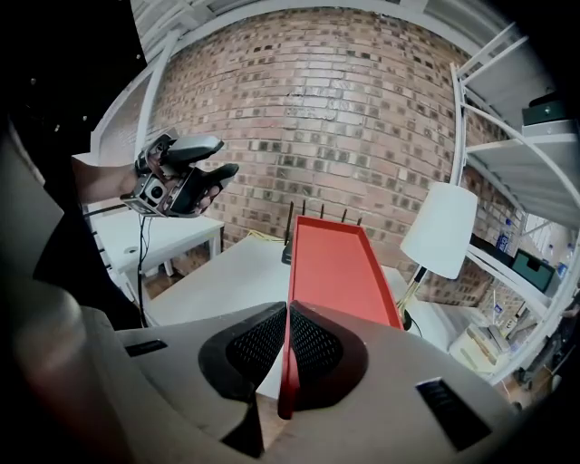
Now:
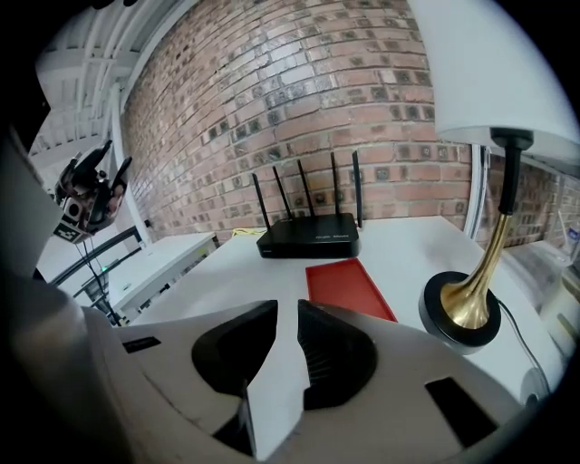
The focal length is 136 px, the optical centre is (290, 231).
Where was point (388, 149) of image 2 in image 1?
[379, 219]
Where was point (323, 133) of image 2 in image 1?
[345, 194]
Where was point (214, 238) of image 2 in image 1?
[222, 228]
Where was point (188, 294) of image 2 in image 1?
[224, 276]
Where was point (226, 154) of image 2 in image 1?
[267, 169]
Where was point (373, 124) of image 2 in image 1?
[378, 202]
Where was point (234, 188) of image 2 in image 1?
[262, 197]
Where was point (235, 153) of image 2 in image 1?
[276, 173]
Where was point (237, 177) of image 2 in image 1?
[270, 191]
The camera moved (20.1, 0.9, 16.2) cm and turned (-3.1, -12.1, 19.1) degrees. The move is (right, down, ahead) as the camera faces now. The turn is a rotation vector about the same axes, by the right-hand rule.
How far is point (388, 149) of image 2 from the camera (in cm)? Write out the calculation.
Match in image 1: (379, 219)
Lens distortion: too large to triangulate
Estimated depth ≈ 33.9 cm
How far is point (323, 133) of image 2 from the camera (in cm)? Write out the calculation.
Match in image 1: (345, 194)
Lens distortion: too large to triangulate
Estimated depth ≈ 38.7 cm
